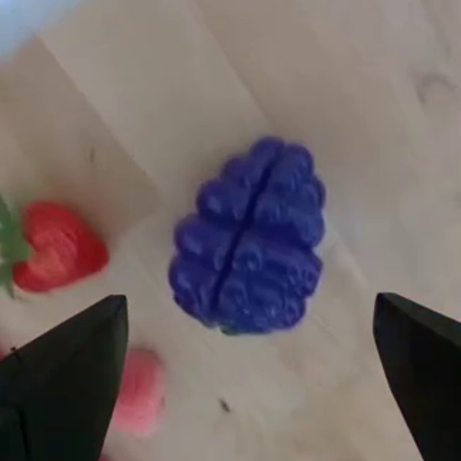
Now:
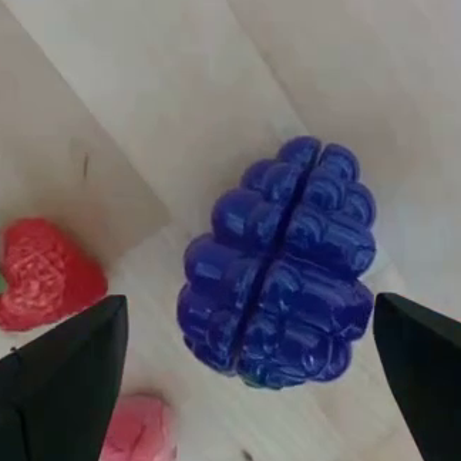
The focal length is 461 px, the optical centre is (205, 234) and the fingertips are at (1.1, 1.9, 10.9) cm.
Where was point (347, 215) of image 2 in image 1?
[303, 199]
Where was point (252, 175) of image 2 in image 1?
[229, 167]
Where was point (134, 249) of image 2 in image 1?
[132, 226]
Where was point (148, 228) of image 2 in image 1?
[144, 208]
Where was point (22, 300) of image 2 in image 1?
[42, 266]
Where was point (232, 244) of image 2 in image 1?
[211, 222]
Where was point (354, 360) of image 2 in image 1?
[308, 314]
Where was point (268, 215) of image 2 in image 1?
[240, 198]
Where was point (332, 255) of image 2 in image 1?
[289, 229]
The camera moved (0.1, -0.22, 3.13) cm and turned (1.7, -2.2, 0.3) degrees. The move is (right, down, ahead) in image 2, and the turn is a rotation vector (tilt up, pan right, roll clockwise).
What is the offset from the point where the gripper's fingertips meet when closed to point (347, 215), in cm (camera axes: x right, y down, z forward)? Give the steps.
Match in image 1: (303, 199)
Lens distortion: small
Without the rotation = (303, 199) rotated by (-1.7, 2.2, -0.3) degrees = (321, 212)
Shift in x = 321 - 347 = -26 px
Pixels from centre = 321 - 205 = 116 px
Depth = (focal length * move right - pixels from centre * move ahead) / shift = (461 * 0.1 - 116 * 3.13) / (-26) = (46.1 - 363.08) / (-26) = -316.98 / (-26) = 12.2 cm
Right of the camera = (x - centre x) * depth / focal length = (347 - 205) * 12.2 / 461 = 3.8 cm
Down from the camera = (y - centre y) * depth / focal length = (215 - 234) * 12.2 / 461 = -0.5 cm
From the fingertips = (right, down, depth) - fingertips = (3.8, -0.5, 12.2) - (1.1, 1.9, 10.9) = (2.7, -2.4, 1.3) cm
If I closed now, would that point be between the fingertips? no
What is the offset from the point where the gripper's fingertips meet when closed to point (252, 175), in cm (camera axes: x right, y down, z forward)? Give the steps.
Match in image 1: (229, 167)
Lens distortion: small
Without the rotation = (229, 167) rotated by (-1.7, 2.2, -0.3) degrees = (246, 181)
Shift in x = 246 - 252 = -6 px, too small to triangulate
Depth by eye ~ 11.7 cm
Right of the camera = (x - centre x) * depth / focal length = (252 - 205) * 11.7 / 461 = 1.2 cm
Down from the camera = (y - centre y) * depth / focal length = (175 - 234) * 11.7 / 461 = -1.5 cm
From the fingertips = (right, down, depth) - fingertips = (1.2, -1.5, 11.7) - (1.1, 1.9, 10.9) = (0.1, -3.4, 0.8) cm
If I closed now, would that point be between the fingertips? no
